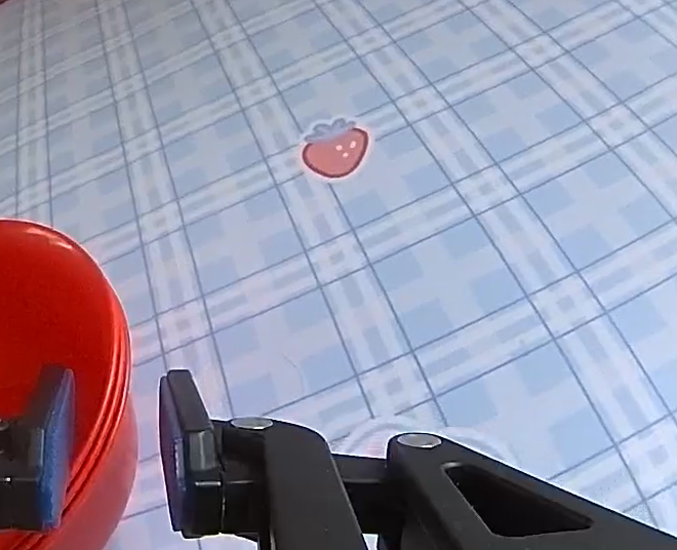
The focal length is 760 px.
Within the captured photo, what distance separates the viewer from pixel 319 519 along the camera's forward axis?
7.7 cm

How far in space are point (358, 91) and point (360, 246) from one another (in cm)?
7.8

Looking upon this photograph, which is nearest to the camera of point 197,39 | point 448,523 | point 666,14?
point 448,523

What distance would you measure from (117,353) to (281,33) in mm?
222

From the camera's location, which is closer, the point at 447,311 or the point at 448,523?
the point at 448,523

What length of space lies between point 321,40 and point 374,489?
0.848ft

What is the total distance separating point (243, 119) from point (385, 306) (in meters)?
0.114

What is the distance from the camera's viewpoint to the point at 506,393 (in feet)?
0.636

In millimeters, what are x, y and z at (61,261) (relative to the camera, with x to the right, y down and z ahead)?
(-63, -3, 170)

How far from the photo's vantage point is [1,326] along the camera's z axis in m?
0.184

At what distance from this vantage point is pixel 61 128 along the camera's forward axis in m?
0.334

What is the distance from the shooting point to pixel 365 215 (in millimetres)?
246

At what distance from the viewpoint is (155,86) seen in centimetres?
33.3

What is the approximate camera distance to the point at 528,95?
10.33 inches

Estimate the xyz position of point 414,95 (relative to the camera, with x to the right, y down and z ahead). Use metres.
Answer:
(0.030, -0.064, 0.279)

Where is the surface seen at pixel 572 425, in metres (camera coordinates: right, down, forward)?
(0.059, 0.037, 0.183)

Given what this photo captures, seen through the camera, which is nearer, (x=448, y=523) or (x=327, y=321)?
(x=448, y=523)

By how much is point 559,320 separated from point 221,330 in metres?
0.100

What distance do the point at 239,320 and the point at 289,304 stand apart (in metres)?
0.016

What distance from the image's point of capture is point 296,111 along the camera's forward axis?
0.957 feet

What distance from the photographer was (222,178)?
0.278 m

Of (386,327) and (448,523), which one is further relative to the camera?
(386,327)

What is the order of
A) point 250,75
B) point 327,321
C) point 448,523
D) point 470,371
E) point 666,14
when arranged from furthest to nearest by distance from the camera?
point 250,75
point 666,14
point 327,321
point 470,371
point 448,523
